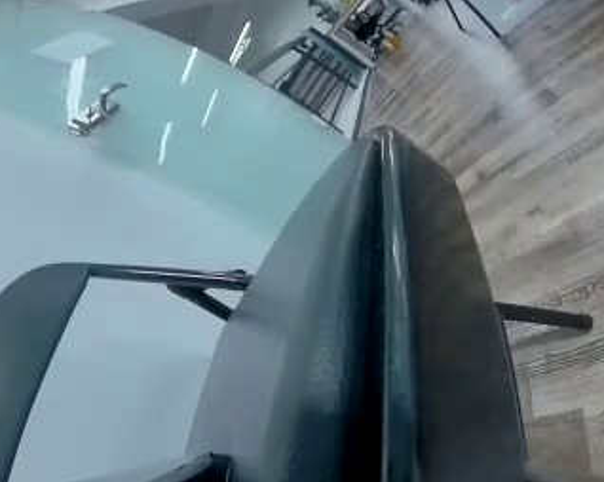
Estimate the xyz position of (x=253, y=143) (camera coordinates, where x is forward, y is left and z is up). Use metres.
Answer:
(1.132, 0.186, 0.374)

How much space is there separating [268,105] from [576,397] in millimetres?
1497

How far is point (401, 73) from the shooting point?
7.332ft

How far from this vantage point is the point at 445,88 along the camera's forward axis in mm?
1261

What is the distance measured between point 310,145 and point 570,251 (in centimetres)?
113.9

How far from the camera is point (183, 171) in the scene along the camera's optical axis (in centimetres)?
101.2

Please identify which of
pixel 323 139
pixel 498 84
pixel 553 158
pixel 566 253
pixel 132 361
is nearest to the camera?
pixel 566 253

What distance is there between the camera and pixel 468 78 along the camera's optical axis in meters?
1.097

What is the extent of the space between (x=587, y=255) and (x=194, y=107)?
124.5cm

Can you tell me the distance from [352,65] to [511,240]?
4020 millimetres

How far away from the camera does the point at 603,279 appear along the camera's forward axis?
0.291 metres

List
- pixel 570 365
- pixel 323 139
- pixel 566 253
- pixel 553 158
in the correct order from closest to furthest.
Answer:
1. pixel 570 365
2. pixel 566 253
3. pixel 553 158
4. pixel 323 139

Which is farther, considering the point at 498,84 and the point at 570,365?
the point at 498,84

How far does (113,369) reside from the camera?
0.568 metres

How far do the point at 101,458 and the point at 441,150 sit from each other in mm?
1312

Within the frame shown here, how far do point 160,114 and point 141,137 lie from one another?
0.457 feet

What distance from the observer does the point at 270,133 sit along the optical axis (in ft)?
4.033

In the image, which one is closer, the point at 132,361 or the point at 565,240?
the point at 565,240

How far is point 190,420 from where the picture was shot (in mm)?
574

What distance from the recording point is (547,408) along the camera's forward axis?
0.264 m

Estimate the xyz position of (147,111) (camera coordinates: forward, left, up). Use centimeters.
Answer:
(95.4, 52.2, 45.6)

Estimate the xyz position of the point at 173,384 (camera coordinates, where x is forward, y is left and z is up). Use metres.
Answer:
(0.610, 0.319, -0.321)
